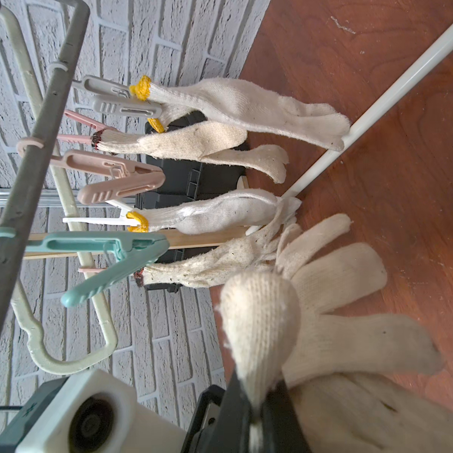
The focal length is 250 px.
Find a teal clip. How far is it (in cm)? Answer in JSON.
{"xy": [137, 249], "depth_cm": 14.2}
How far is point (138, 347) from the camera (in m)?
0.652
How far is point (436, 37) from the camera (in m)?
0.210
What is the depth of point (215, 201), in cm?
26.7
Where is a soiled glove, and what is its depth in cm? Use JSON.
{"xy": [230, 101], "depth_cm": 21.0}
